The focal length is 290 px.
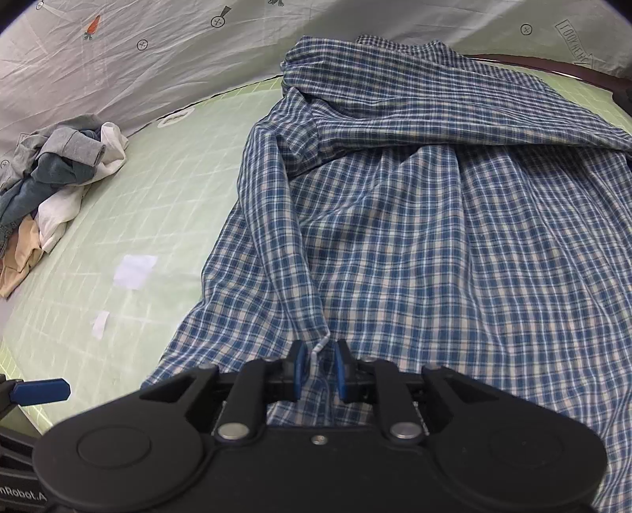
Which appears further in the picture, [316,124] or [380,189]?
[316,124]

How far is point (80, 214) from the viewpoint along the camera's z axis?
0.39m

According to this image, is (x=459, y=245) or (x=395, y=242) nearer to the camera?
(x=459, y=245)

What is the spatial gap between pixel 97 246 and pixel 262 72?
437mm

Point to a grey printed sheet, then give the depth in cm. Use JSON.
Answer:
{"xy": [158, 48], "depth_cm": 40.5}

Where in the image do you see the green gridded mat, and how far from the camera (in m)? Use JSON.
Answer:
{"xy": [166, 189], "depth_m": 0.323}

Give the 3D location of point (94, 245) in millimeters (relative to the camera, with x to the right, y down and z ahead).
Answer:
(-309, -39, 308)

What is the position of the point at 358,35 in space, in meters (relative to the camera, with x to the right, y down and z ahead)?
(0.066, -0.439, 0.407)

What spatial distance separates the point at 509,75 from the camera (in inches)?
11.82

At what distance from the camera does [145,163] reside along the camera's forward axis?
0.40m

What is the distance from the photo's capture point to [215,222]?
25.9cm

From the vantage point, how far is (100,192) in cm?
40.0

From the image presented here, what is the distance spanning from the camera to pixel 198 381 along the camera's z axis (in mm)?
77

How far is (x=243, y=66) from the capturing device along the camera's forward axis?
457mm

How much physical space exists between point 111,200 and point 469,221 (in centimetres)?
47.6

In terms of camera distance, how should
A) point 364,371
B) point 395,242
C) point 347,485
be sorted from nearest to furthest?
point 347,485
point 364,371
point 395,242

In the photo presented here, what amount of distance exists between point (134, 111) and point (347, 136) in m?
0.60

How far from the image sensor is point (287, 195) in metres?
0.20

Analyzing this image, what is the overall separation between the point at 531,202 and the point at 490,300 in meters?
0.09
